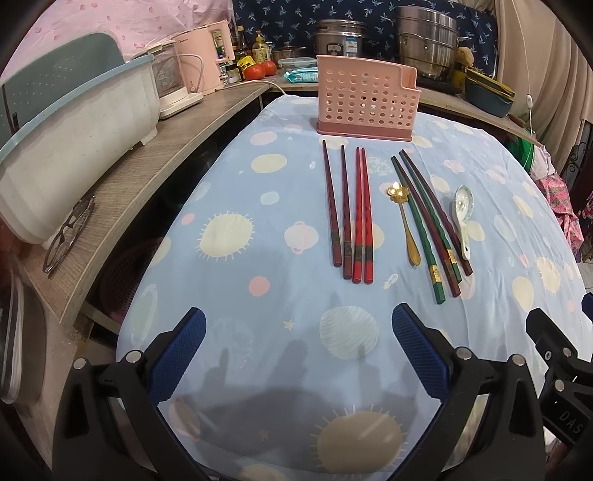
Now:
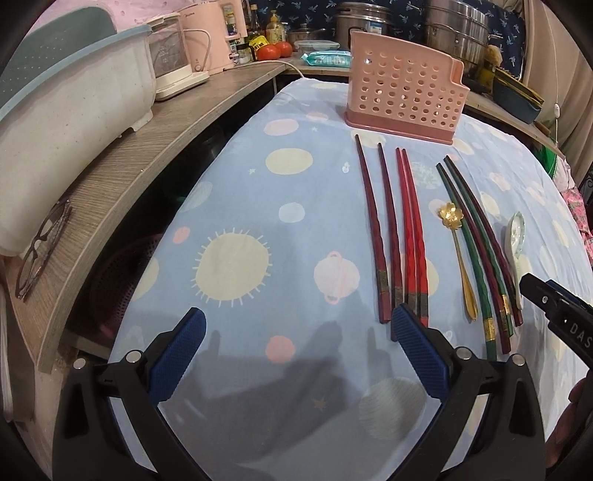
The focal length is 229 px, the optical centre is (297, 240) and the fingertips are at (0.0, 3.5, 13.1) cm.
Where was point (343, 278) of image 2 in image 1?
[305, 237]
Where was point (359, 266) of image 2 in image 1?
[318, 230]
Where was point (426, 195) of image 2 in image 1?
[378, 180]
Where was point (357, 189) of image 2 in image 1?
[320, 180]
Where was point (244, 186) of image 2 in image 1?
[234, 183]
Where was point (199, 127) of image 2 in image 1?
[198, 140]
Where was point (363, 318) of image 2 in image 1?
[320, 263]
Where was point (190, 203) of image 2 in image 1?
[193, 198]
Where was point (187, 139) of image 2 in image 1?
[189, 150]
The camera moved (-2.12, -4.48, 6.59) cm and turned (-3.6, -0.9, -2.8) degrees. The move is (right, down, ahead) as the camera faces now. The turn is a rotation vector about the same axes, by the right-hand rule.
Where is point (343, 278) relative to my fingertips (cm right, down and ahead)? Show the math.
In image 1: (305, 237)
Lens distortion: small
Corrected for the turn = (305, 237) rotated by (3.6, 0.9, 2.8) degrees = (309, 223)
Shift in y = 223 - 278 = -55 px
Pixels from centre = 223 - 240 = -17 px
Depth = (focal length * move down - pixels from centre * move ahead) / shift = (229 * (-4.48) - (-17) * 6.59) / (-55) = (-1025.92 - (-112.03)) / (-55) = -913.89 / (-55) = 16.6 cm
Right of the camera = (x - centre x) * depth / focal length = (343 - 297) * 16.6 / 229 = 3.3 cm
Down from the camera = (y - centre y) * depth / focal length = (278 - 240) * 16.6 / 229 = 2.8 cm
From the fingertips = (right, down, depth) - fingertips = (3.3, 2.8, 16.6) - (0.0, 3.5, 13.1) = (3.3, -0.7, 3.5) cm
Between the fingers? no
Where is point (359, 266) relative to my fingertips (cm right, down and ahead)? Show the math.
In image 1: (318, 230)
Lens distortion: small
Corrected for the turn = (318, 230) rotated by (3.6, 0.9, 2.8) degrees = (323, 217)
Shift in y = 217 - 266 = -49 px
Pixels from centre = 217 - 240 = -23 px
Depth = (focal length * move down - pixels from centre * move ahead) / shift = (229 * (-4.48) - (-23) * 6.59) / (-49) = (-1025.92 - (-151.57)) / (-49) = -874.35 / (-49) = 17.8 cm
Right of the camera ~ 5.1 cm
Down from the camera ~ 2.1 cm
From the fingertips = (right, down, depth) - fingertips = (5.1, 2.1, 17.8) - (0.0, 3.5, 13.1) = (5.1, -1.4, 4.7) cm
Between the fingers? no
